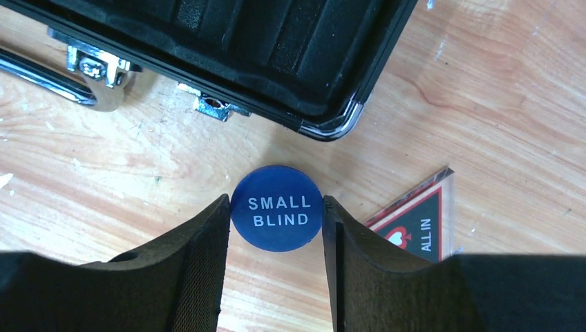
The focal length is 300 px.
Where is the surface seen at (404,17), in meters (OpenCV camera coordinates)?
(0.037, -0.048, 0.097)

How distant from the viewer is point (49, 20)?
0.099m

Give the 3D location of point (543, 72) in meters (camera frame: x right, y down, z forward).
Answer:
(0.114, -0.042, 0.133)

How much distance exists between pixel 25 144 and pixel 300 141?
0.471 feet

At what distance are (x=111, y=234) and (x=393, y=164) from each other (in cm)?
16.3

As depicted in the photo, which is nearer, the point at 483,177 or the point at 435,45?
the point at 435,45

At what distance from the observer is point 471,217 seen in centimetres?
15.9

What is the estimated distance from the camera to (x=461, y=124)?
0.142 meters

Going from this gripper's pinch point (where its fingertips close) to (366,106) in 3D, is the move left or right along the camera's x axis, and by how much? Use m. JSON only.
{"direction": "right", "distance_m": 0.042}

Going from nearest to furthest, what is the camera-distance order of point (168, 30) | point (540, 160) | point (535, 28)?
point (168, 30) < point (535, 28) < point (540, 160)

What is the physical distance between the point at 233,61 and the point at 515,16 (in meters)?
0.122

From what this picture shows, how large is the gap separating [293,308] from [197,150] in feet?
0.373

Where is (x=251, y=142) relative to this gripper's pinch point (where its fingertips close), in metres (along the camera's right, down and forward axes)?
(-0.013, -0.030, 0.000)

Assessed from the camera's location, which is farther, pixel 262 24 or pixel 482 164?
pixel 482 164

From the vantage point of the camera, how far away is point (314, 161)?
152 mm

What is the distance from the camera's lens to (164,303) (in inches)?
2.57

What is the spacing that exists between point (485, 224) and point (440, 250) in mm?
28

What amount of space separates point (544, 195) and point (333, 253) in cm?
12.8

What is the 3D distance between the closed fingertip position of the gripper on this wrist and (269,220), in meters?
0.010

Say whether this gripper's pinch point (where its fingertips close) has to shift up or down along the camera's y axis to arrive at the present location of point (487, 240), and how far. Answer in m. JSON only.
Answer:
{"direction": "down", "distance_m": 0.023}

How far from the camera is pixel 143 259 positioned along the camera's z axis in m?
0.071

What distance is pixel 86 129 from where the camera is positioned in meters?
0.150

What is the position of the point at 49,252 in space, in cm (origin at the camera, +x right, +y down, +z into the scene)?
(-14.5, 5.3, 17.7)

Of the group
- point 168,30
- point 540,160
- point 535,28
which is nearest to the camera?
point 168,30

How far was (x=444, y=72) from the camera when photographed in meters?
0.135

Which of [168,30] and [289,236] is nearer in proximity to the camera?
[168,30]

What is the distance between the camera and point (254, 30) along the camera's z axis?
112 mm
